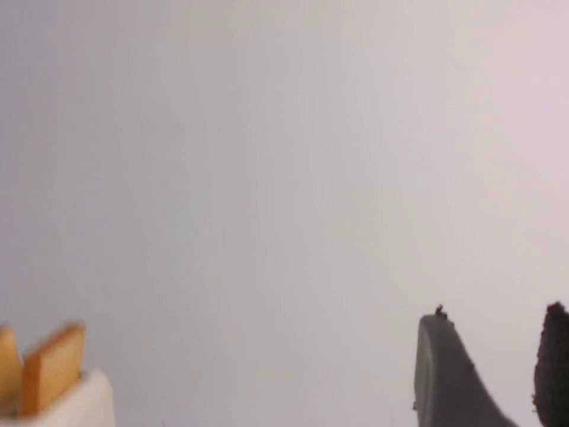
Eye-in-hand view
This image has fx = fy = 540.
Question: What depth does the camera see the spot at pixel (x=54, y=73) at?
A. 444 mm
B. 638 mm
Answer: B. 638 mm

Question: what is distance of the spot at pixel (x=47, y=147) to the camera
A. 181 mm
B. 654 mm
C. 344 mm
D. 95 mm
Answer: B. 654 mm

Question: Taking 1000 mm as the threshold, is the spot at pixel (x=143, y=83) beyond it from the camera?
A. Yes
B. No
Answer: B. No

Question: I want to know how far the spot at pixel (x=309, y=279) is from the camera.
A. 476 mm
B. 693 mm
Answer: B. 693 mm

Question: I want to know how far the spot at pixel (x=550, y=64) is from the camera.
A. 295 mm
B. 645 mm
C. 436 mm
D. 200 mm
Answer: B. 645 mm

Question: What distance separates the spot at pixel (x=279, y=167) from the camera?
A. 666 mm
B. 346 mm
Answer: A. 666 mm

